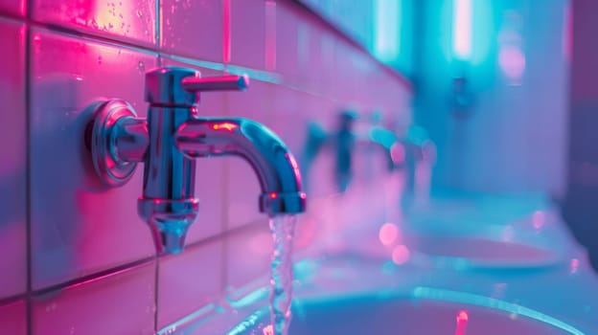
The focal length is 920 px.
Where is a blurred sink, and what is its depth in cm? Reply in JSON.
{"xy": [481, 252], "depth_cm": 128.2}
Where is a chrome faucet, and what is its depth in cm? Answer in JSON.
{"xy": [182, 149], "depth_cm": 56.8}
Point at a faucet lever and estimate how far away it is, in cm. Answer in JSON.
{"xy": [216, 83], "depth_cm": 54.3}
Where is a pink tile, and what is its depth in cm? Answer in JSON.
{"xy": [66, 163], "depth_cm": 55.8}
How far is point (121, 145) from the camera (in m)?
0.58
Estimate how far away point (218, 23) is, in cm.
73.7
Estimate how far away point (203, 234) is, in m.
0.73
